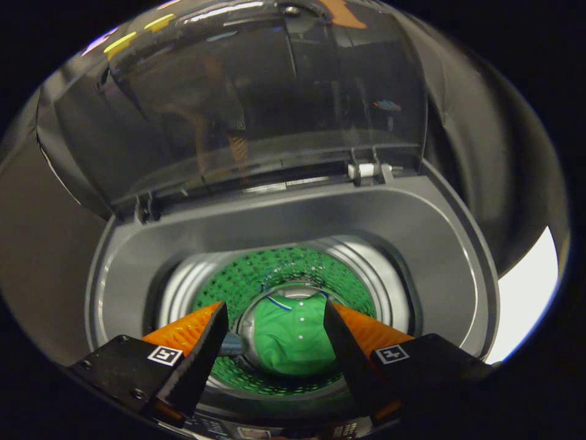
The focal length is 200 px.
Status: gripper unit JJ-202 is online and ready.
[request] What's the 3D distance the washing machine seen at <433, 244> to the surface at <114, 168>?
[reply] 28.7 centimeters
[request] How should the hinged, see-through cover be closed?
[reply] Lower it gently on its hinges.
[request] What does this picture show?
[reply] A gripper with orange-and-black fingers reaches toward an open top-loading washing machine that has a green garment inside its green drum.
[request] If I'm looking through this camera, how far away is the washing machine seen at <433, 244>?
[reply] 12.6 centimeters
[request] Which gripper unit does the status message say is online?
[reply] JJ-202
